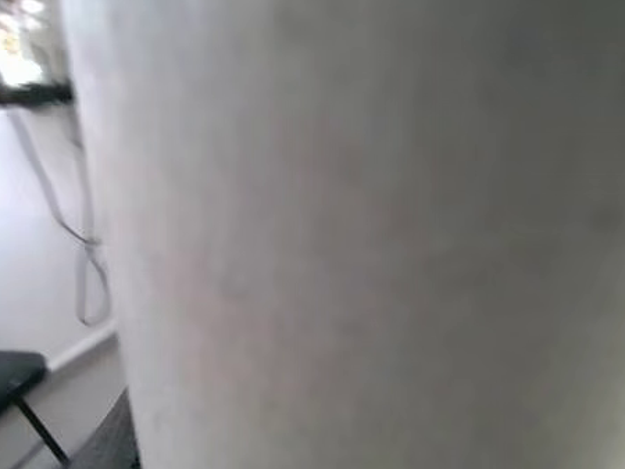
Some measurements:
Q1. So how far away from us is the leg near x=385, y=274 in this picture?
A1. Estimated at 5.2 cm.

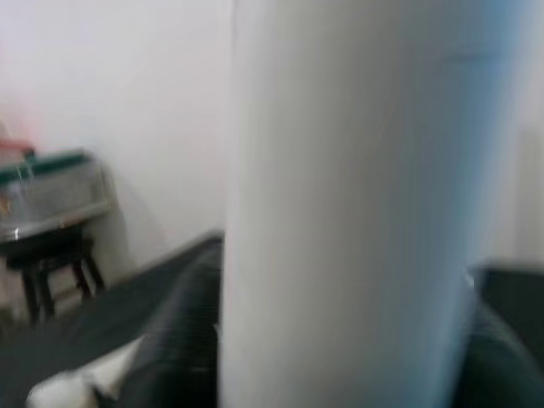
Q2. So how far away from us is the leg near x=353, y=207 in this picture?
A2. Estimated at 6.2 cm.

